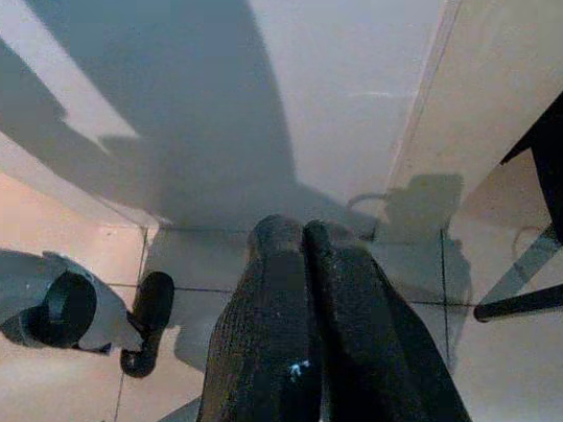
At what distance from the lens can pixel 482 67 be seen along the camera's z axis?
283mm

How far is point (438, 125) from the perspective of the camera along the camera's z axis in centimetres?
36.0

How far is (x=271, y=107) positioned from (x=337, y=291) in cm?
30.2

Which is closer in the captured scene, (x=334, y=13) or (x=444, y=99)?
(x=334, y=13)

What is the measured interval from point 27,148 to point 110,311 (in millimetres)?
218

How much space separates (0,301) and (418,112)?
0.39 m

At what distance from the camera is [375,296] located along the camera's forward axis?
7.0 cm

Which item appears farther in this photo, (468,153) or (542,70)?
(468,153)

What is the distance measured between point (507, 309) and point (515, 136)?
35.0 cm

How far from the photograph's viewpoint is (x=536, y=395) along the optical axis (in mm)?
650

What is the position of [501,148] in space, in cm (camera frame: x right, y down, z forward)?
(20.4, -5.8, 39.0)

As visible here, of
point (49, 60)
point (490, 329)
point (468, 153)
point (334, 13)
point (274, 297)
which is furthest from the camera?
point (490, 329)

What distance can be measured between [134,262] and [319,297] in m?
0.77

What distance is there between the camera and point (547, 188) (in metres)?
0.72

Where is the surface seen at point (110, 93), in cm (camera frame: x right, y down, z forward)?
(-14.8, -10.1, 35.2)

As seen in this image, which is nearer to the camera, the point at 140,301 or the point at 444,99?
the point at 444,99

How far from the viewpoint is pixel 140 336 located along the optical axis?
0.68m

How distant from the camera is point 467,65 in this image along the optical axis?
0.28 meters

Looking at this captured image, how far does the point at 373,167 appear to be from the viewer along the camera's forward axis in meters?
0.45

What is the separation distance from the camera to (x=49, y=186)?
24.07 inches

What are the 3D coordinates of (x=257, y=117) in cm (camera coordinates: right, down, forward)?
(-2.2, -8.4, 37.1)

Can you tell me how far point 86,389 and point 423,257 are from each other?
62.6cm

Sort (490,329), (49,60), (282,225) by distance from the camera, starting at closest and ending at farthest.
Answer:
1. (282,225)
2. (49,60)
3. (490,329)
